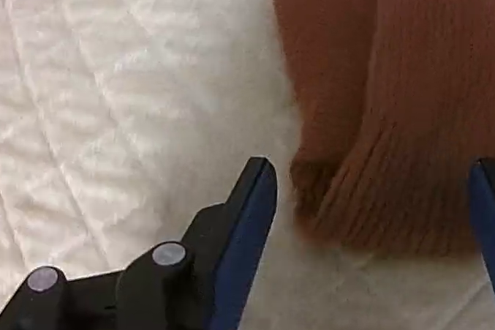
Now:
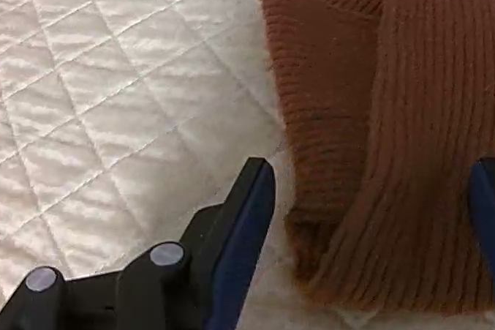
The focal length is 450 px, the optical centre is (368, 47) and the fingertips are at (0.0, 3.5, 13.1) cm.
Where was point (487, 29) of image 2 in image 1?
[478, 7]
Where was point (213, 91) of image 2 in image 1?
[225, 56]
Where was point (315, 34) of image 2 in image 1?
[319, 6]
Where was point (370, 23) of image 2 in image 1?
out of view
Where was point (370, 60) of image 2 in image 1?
[369, 30]
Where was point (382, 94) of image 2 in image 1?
[378, 61]
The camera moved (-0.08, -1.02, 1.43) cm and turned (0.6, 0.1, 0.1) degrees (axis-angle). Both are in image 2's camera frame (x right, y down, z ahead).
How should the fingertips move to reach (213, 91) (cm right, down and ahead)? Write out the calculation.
In image 1: (225, 56)
Lens distortion: small
With the camera's turn undone = (225, 56) rotated by (-0.6, -0.1, -0.1) degrees = (224, 61)
Disparity in y = 61 − 91 = -30 px
Pixels from centre = 61 − 47 = 14 px
Depth = (focal length × move down − pixels from centre × move ahead) ÷ disparity = (450 × (-1.02) − 14 × 1.43) ÷ (-30) = (-459 − 20.02) ÷ (-30) = -479.02 ÷ (-30) = 16.0 cm
Right of the camera ≈ -5.7 cm
Down from the camera ≈ 1.6 cm
From the fingertips = (right, down, depth) − fingertips = (-5.7, 1.6, 16.0) − (0.0, 3.5, 13.1) = (-5.7, -1.9, 2.9) cm
Between the fingers? no
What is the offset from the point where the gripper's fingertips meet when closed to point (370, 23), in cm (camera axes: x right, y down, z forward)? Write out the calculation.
In image 1: out of view, so can't triangulate
Depth ≈ 16.9 cm
Right of the camera = (x − centre x) × depth ÷ focal length = (370 − 368) × 16.9 ÷ 450 = 0.1 cm
Down from the camera = (y − centre y) × depth ÷ focal length = (23 − 47) × 16.9 ÷ 450 = -0.9 cm
From the fingertips = (right, down, depth) − fingertips = (0.1, -0.9, 16.9) − (0.0, 3.5, 13.1) = (0.1, -4.4, 3.8) cm
Between the fingers? no
